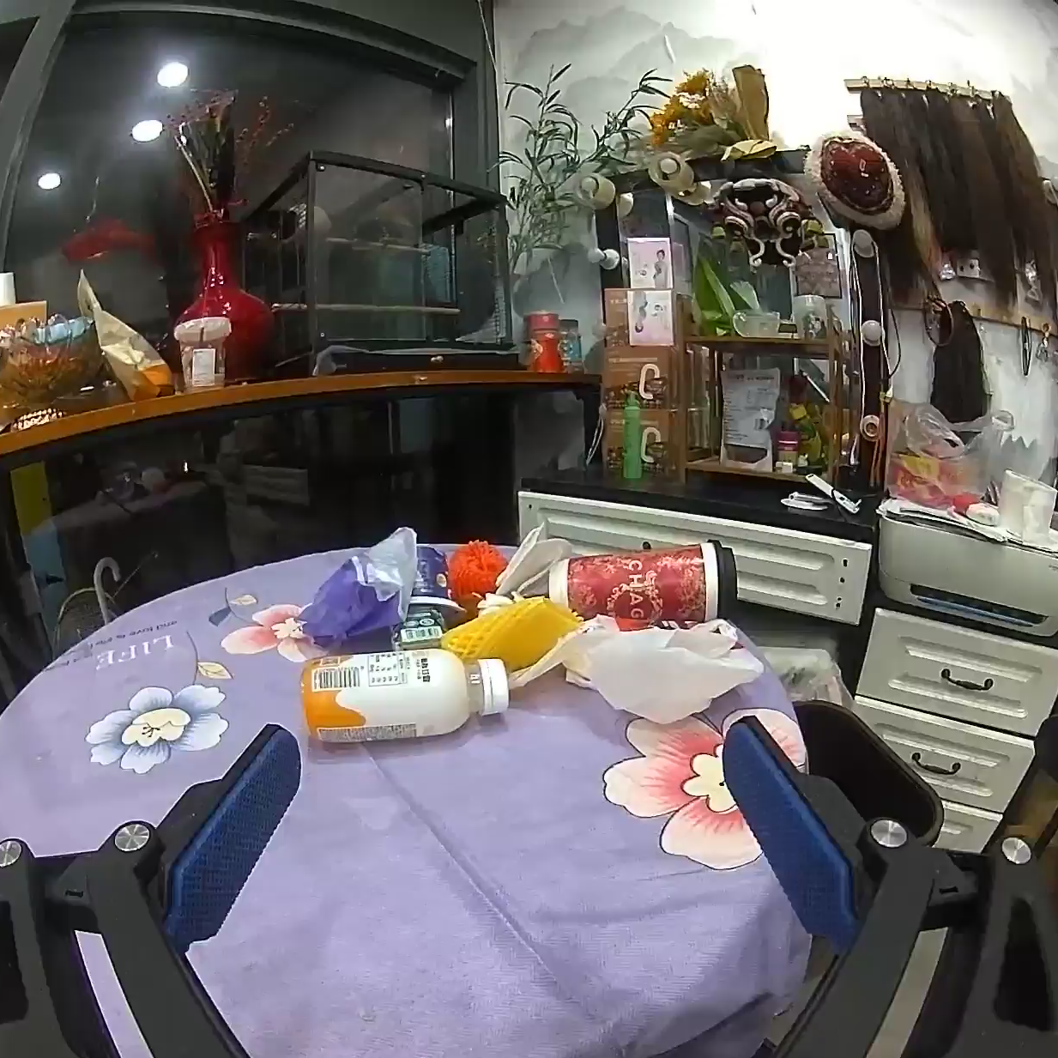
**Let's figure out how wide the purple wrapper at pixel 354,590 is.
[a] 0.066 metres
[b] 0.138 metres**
[a]

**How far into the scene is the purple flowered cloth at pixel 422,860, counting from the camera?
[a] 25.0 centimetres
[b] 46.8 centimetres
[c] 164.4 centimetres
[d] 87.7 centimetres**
[a]

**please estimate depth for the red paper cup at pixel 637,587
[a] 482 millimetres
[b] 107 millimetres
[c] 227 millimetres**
[a]

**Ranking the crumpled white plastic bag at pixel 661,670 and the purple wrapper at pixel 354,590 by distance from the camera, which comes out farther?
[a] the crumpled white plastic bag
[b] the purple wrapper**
[b]

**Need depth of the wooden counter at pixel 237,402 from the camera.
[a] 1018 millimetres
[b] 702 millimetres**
[b]

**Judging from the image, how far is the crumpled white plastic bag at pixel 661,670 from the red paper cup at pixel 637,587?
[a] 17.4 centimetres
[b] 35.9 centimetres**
[a]

